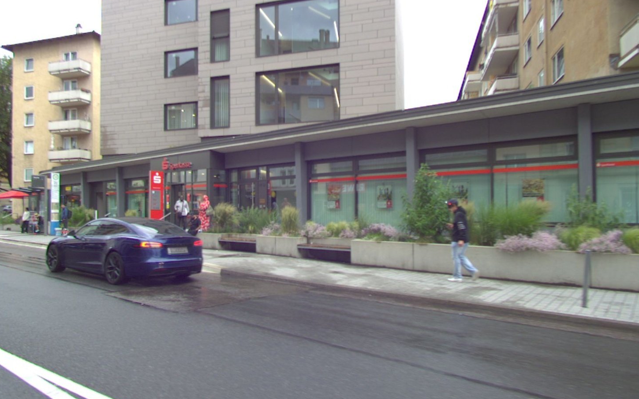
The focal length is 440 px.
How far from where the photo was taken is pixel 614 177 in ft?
43.6

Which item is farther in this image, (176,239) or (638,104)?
(638,104)

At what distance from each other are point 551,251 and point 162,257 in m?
8.10

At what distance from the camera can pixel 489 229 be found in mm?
11449

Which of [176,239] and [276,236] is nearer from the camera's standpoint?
[176,239]

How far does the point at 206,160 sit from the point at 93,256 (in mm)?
12246

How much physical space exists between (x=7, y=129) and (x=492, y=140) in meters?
48.2

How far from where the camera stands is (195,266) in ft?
28.8

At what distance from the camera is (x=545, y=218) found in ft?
35.6

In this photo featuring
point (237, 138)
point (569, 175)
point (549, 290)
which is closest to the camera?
point (549, 290)

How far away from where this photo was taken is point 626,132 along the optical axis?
12844 millimetres

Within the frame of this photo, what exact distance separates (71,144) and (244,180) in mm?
27874

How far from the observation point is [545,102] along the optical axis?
1314cm

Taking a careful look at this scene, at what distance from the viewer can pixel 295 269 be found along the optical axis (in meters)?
11.9

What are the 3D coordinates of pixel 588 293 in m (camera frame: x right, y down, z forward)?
(5.03, 1.74, 8.81)

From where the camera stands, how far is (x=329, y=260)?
13.8 metres

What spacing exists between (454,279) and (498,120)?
6.64 metres

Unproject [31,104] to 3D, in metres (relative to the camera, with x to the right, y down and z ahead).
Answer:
(-28.98, -9.30, 41.77)

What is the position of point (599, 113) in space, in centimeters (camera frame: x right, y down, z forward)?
(775, -232, 1305)

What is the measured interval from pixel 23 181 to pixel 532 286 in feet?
155

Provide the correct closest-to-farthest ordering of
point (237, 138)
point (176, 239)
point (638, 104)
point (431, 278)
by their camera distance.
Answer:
point (176, 239)
point (431, 278)
point (638, 104)
point (237, 138)

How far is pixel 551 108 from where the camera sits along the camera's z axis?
13706mm

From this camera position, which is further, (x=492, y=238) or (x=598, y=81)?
(x=598, y=81)
